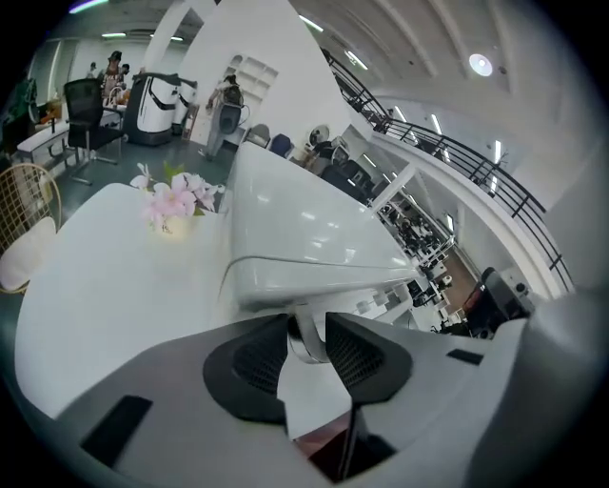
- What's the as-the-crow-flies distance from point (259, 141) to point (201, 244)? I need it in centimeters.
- 335.1 centimeters
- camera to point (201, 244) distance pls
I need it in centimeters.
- 32.8 centimeters
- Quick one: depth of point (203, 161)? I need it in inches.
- 70.3 inches
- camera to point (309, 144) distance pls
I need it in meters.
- 3.082 meters
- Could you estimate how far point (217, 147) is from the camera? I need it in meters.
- 1.900 meters
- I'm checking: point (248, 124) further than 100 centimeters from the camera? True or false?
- true
